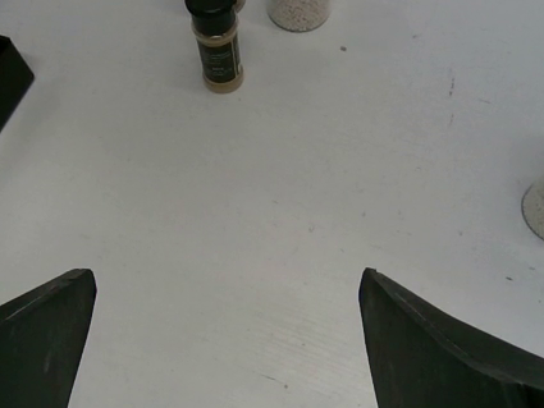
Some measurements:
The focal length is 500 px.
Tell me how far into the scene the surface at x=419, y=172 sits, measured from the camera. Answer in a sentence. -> I'd say 0.456 meters.
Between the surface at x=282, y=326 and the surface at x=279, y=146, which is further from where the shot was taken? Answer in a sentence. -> That's the surface at x=279, y=146.
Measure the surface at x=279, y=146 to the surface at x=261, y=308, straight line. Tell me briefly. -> approx 0.153 meters
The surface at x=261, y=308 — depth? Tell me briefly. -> Around 0.406 meters.
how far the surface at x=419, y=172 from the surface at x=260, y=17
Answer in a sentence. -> I'd say 0.233 meters.
